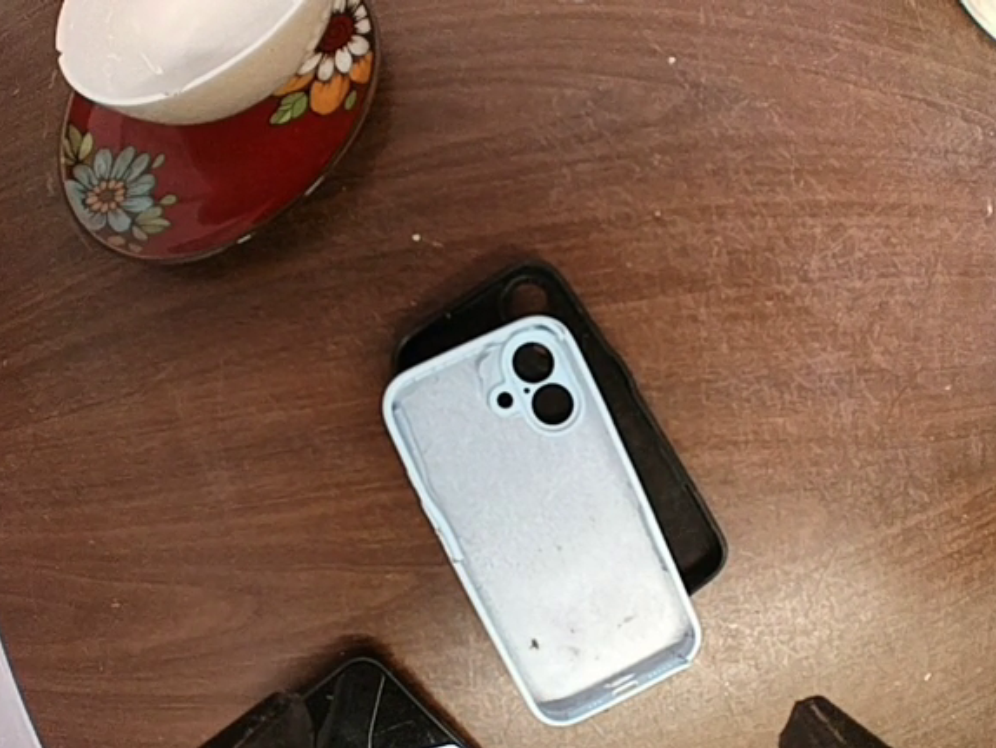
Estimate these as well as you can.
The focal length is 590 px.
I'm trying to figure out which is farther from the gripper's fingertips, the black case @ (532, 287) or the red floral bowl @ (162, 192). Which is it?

red floral bowl

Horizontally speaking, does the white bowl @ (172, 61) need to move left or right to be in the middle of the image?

right

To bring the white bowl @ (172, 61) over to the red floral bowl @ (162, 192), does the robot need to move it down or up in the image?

down

